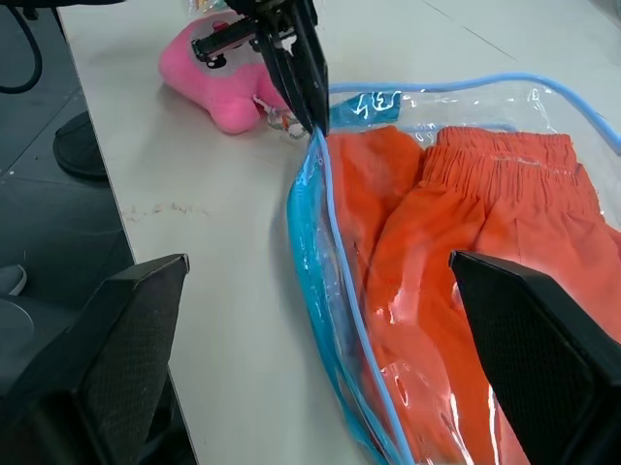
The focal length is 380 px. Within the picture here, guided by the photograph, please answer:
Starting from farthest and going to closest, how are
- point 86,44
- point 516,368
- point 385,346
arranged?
1. point 86,44
2. point 385,346
3. point 516,368

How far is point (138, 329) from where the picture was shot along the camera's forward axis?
71 mm

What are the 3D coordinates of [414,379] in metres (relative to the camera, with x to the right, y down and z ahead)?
(0.050, 0.068, 0.175)

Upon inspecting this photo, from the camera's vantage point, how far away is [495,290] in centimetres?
8.2

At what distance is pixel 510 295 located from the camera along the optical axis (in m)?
0.08

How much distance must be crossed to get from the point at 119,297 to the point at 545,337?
2.97 inches

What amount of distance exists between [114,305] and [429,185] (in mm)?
201

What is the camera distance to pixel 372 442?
169mm

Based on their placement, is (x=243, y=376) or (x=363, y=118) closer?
(x=243, y=376)

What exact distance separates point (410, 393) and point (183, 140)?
236 mm

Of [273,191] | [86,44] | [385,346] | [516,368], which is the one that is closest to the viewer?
[516,368]

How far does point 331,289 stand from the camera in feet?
0.66

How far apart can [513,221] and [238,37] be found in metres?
0.20

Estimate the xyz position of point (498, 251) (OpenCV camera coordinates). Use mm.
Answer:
(107, 11, 212)

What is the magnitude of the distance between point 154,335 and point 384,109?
0.820 ft

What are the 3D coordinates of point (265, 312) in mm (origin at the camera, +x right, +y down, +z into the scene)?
(-22, 46, 216)

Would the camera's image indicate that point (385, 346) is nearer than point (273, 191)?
Yes

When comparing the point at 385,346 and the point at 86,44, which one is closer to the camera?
the point at 385,346

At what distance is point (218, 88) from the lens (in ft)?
0.87

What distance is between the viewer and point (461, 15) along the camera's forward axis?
457mm

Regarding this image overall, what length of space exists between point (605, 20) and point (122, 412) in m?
0.62

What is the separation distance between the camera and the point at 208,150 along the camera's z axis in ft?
0.95

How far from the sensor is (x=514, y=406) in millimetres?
76
